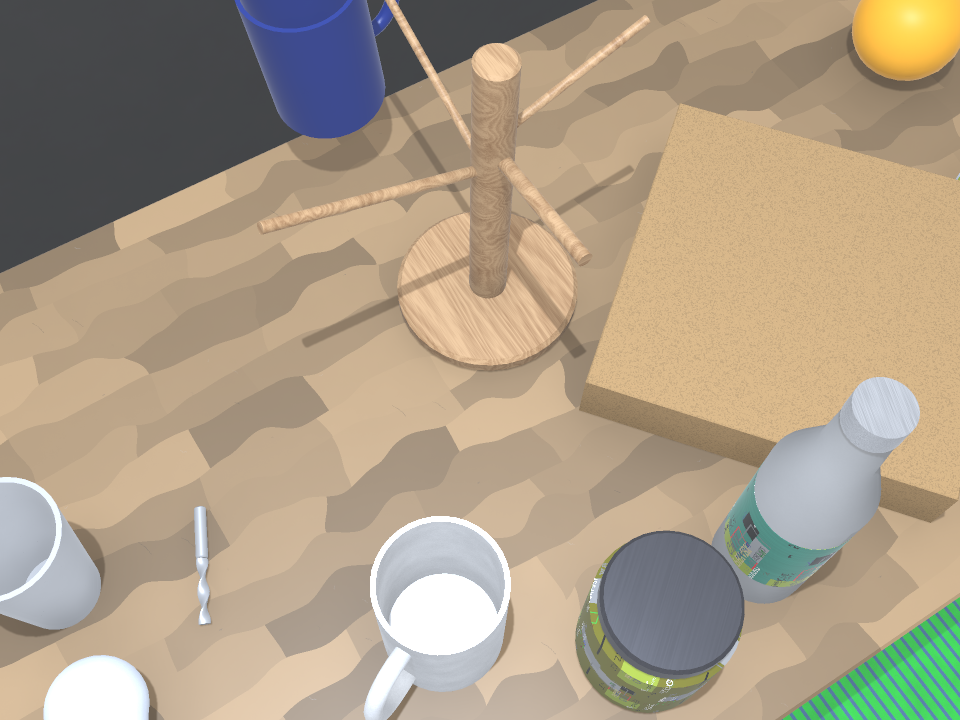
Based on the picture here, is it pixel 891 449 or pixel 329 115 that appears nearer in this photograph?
pixel 891 449

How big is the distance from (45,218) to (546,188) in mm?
493

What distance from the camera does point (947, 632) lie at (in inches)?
59.04

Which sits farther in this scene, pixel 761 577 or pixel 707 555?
pixel 761 577

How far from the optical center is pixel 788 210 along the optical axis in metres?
0.749

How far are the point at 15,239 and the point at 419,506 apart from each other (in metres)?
0.539

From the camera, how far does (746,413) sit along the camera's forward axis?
679 millimetres

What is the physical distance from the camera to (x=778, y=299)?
717mm

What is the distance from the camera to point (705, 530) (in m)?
0.692

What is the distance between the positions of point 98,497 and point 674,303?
396 mm

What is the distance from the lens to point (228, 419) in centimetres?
72.2

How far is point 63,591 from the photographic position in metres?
0.604

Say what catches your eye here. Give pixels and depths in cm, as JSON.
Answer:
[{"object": "box", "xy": [787, 301], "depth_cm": 71.6}, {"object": "mug", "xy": [436, 608], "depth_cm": 66.3}]

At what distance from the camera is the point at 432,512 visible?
0.695 m

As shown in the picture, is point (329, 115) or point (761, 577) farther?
point (329, 115)

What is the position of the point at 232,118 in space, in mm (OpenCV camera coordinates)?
(-236, -231, 1031)

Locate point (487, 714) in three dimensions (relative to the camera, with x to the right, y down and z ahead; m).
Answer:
(0.004, 0.210, 0.639)

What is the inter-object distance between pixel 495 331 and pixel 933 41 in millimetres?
397
